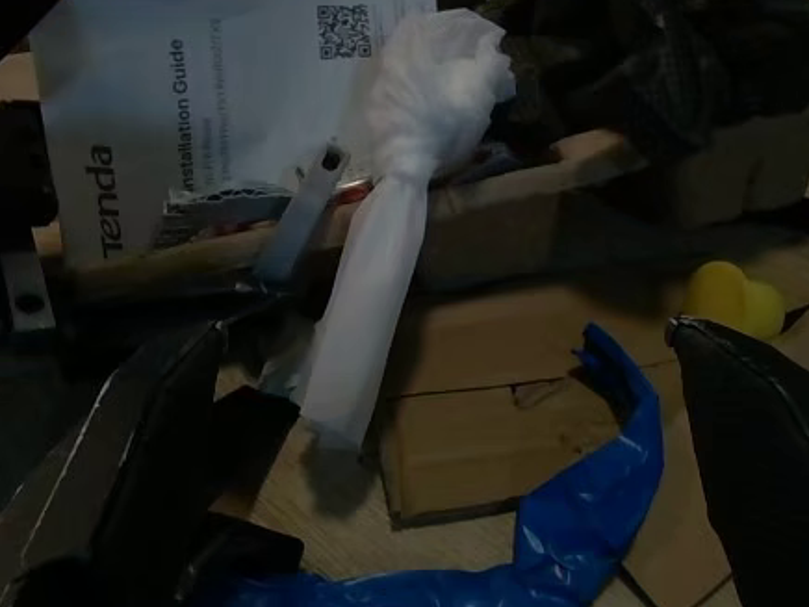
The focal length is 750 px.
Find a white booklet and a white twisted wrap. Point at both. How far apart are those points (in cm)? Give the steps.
White booklet: pixel (203, 112), depth ≈ 22.5 cm
White twisted wrap: pixel (405, 208), depth ≈ 21.4 cm
Gap in the image plane ≈ 6.7 cm
Depth gap = 22.5 - 21.4 = 1.1 cm
Total distance = √(gap in the image plane² + depth gap²) = √(6.7² + 1.1²) = 6.8 cm
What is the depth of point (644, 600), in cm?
17.8
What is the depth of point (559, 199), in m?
0.245
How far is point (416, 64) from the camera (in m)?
0.225
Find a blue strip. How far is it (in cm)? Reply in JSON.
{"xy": [496, 580], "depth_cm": 17.8}
